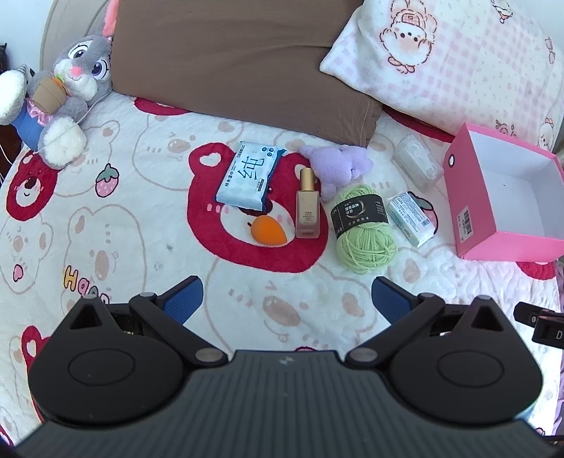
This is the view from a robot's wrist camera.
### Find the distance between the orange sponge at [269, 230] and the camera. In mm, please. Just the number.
366

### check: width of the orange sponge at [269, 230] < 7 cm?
Yes

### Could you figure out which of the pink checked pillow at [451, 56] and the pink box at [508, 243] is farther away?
pink checked pillow

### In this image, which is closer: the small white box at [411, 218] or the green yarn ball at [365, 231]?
green yarn ball

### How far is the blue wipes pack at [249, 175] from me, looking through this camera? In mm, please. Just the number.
409

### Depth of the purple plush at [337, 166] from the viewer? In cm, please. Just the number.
40.0

